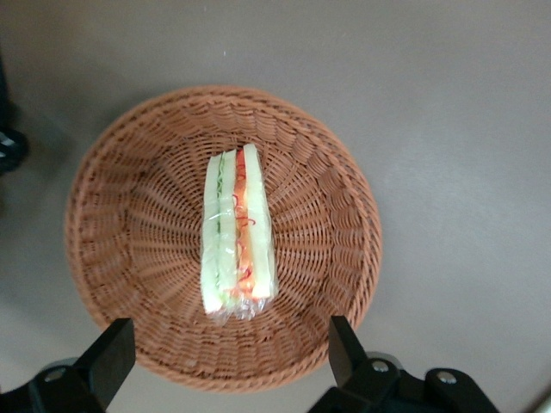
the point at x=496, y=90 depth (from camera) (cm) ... 31.5
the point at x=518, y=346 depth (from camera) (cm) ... 36.0
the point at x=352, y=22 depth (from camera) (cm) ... 31.1
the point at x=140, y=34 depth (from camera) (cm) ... 32.1
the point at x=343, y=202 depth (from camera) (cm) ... 30.7
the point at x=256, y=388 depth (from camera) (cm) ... 32.5
